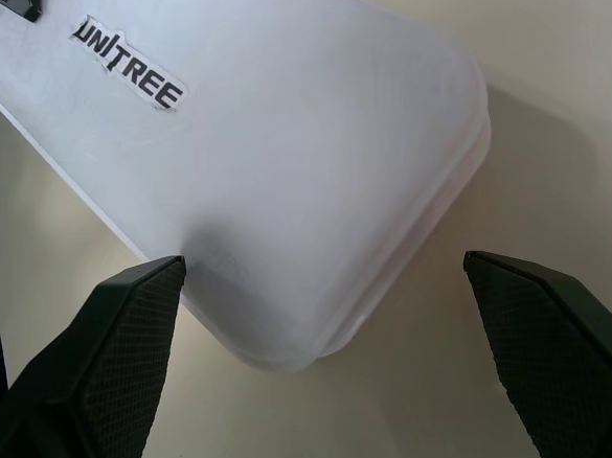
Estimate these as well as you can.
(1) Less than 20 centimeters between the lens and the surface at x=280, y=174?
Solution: yep
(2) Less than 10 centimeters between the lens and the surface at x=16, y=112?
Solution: nope
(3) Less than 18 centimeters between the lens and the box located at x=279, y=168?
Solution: yep
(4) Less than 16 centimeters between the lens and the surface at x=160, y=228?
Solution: yep
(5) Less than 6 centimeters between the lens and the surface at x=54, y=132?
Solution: nope
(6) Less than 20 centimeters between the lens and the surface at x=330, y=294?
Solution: yep
